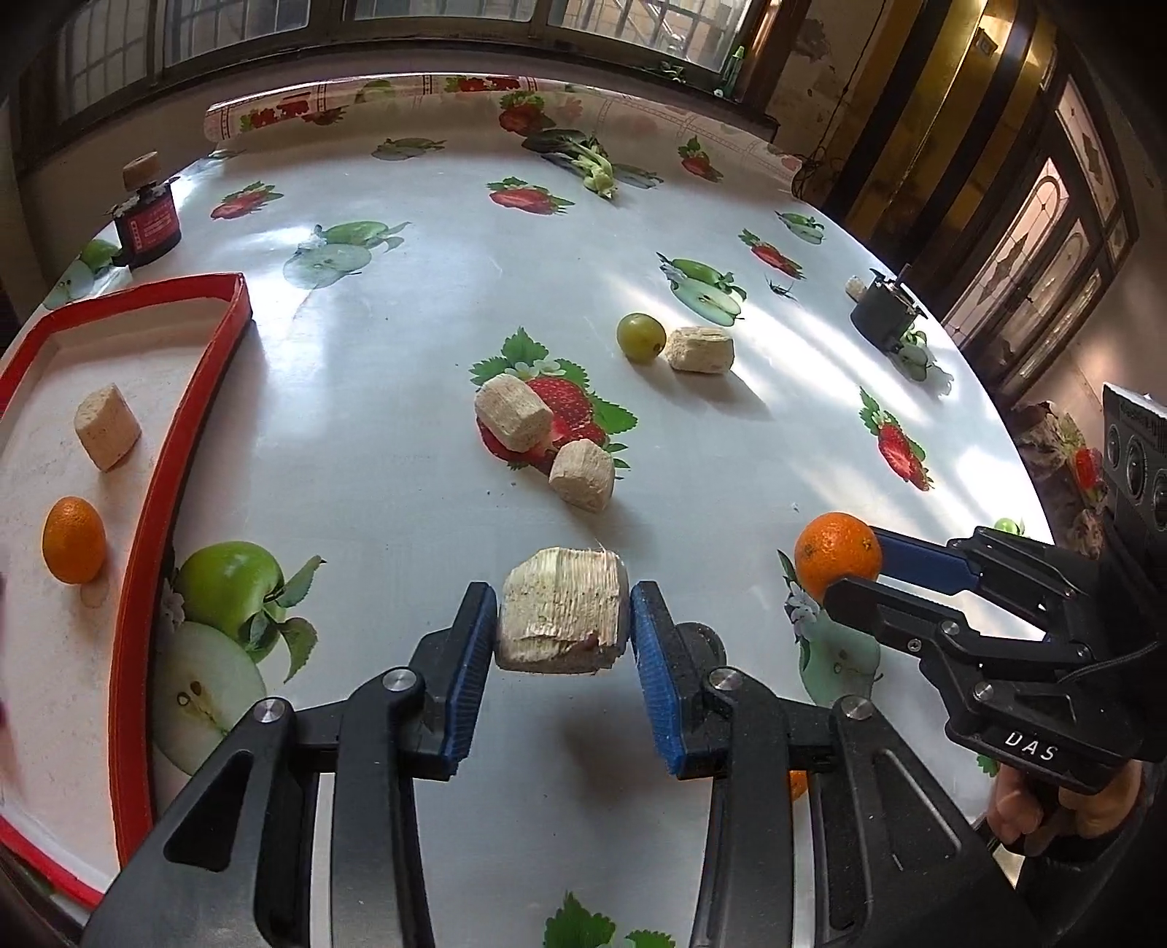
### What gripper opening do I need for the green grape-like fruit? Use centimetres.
2.8cm

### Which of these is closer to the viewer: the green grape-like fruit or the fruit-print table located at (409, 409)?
the fruit-print table

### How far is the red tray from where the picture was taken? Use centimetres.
13.9cm

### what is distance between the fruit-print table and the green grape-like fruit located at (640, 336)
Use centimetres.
12.3cm

